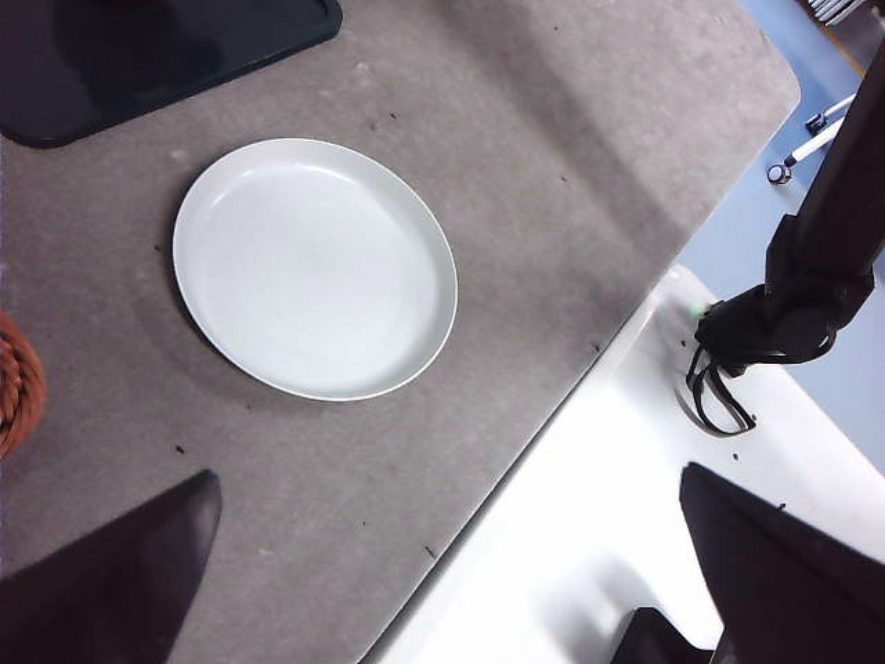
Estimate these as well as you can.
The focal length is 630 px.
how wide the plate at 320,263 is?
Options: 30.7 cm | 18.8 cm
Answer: 18.8 cm
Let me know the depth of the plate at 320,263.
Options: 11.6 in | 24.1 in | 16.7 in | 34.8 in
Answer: 16.7 in
